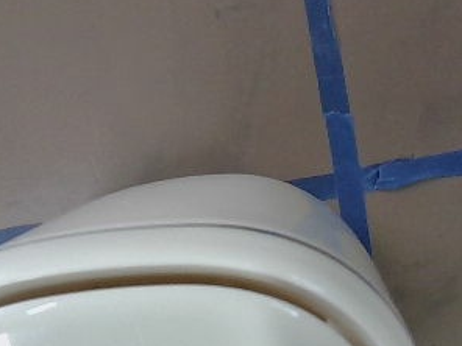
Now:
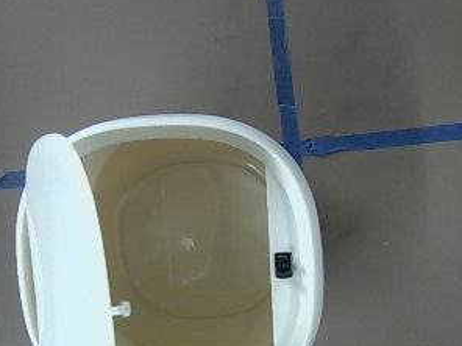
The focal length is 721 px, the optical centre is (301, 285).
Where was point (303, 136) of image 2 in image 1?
[365, 161]
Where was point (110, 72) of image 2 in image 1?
[49, 79]
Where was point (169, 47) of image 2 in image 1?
[140, 31]
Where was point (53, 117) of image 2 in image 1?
out of view
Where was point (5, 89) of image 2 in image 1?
out of view
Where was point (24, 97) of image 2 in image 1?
out of view
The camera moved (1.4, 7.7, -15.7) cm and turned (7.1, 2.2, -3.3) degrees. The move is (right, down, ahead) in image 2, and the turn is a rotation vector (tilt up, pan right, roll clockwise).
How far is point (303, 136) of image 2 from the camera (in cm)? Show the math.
Same point in image 1: (365, 161)
Lens distortion: small
With the camera's turn undone = (365, 161) rotated by (-7.1, -2.2, 3.3) degrees = (341, 255)
Shift in y = 255 − 136 = 119 px
Pixels from centre = 255 − 285 = -30 px
Depth = (focal length × move down − pixels from centre × move ahead) / shift = (721 × 7.7 − (-30) × (-15.7)) / 119 = (5551.7 − 471) / 119 = 5080.7 / 119 = 42.7 cm
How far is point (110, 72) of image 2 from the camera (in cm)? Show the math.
Same point in image 1: (49, 79)
Lens distortion: small
With the camera's turn undone = (49, 79) rotated by (-7.1, -2.2, 3.3) degrees = (35, 156)
Shift in y = 156 − 72 = 84 px
Pixels from centre = 156 − 285 = -129 px
Depth = (focal length × move down − pixels from centre × move ahead) / shift = (721 × 7.7 − (-129) × (-15.7)) / 84 = (5551.7 − 2025.3) / 84 = 3526.4 / 84 = 42.0 cm
